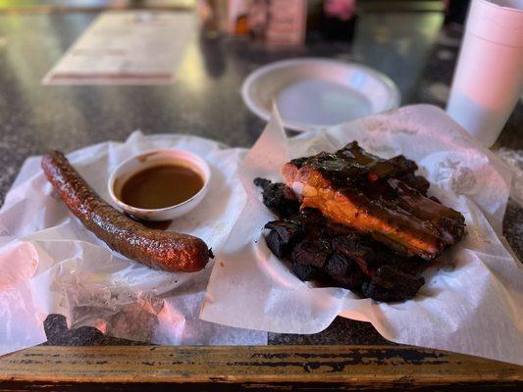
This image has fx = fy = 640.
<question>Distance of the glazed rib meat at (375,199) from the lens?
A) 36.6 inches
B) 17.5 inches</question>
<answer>B) 17.5 inches</answer>
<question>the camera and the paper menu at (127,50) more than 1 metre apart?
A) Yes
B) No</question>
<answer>B) No</answer>
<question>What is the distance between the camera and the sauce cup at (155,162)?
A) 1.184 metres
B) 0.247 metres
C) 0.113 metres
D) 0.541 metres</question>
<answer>D) 0.541 metres</answer>
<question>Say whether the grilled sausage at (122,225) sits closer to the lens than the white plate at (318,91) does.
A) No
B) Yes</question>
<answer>B) Yes</answer>
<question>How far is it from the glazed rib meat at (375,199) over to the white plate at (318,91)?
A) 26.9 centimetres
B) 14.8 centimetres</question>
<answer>A) 26.9 centimetres</answer>
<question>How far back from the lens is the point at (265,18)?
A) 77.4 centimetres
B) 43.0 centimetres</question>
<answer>A) 77.4 centimetres</answer>
